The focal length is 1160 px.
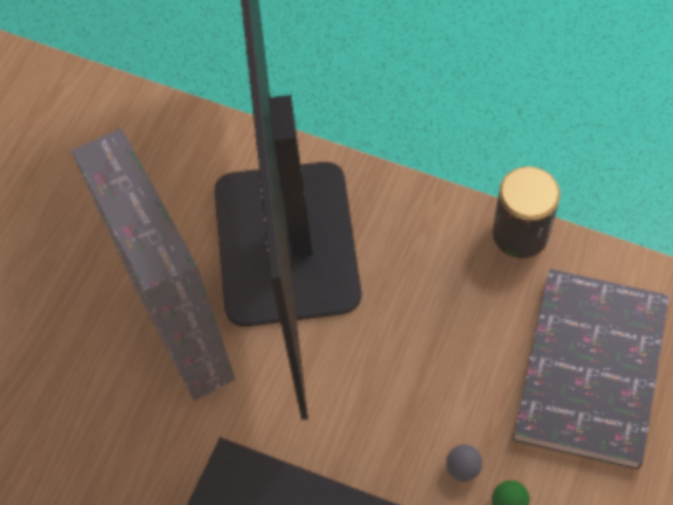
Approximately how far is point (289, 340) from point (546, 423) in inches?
16.41

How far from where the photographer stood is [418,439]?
53.41 inches

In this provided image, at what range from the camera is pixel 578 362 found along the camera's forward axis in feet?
4.482

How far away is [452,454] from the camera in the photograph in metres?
1.308

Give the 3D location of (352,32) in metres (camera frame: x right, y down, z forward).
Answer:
(0.036, -0.481, 2.557)

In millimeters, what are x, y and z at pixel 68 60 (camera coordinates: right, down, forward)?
(-364, -262, 1630)

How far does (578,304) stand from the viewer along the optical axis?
1.401m

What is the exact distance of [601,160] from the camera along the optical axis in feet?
7.816

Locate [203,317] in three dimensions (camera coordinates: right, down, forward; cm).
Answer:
(-13.9, 6.9, 122.7)

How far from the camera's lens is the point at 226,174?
1524 millimetres

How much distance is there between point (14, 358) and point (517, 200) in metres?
0.635

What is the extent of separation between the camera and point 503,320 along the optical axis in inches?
56.00

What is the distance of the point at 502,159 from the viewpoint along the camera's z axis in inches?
94.23

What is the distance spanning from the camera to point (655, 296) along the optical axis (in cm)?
140.2
